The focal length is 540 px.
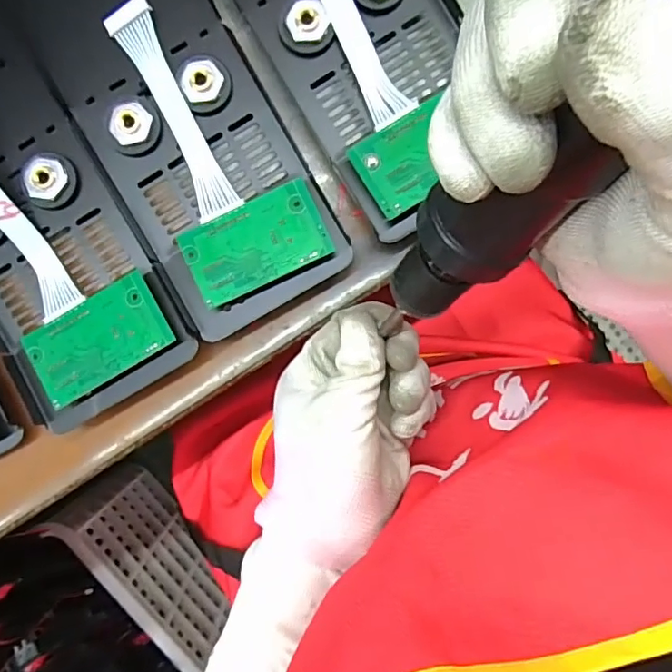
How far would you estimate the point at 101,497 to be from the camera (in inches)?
35.14

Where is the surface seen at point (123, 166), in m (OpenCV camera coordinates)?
(-0.116, -0.092, 0.291)

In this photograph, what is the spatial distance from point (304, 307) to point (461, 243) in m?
0.150

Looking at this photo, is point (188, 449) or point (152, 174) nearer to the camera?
point (152, 174)

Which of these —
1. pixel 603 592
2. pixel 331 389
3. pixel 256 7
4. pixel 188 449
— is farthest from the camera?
pixel 188 449

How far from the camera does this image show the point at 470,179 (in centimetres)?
14.0

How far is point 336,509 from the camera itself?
0.247 meters

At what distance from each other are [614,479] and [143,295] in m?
0.232

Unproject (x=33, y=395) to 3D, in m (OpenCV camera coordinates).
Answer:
(-0.165, 0.032, 0.289)

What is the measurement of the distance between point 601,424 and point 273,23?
0.257 metres

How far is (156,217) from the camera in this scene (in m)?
0.295

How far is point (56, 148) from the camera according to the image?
287 millimetres

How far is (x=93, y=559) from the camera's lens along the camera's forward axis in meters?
0.752

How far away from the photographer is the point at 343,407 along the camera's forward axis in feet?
0.834

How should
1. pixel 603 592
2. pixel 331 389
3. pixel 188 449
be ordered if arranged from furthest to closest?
pixel 188 449 > pixel 331 389 > pixel 603 592

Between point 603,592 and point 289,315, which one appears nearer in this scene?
point 603,592

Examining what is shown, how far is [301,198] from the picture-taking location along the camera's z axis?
11.16 inches

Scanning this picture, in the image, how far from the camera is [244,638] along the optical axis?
262mm

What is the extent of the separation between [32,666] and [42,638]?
0.028 m

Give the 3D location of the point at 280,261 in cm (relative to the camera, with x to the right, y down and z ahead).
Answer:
(-2.9, -3.9, 28.1)

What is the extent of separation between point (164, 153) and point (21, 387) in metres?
0.149

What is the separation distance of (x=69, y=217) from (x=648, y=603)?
0.311 meters

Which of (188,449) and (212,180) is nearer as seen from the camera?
(212,180)
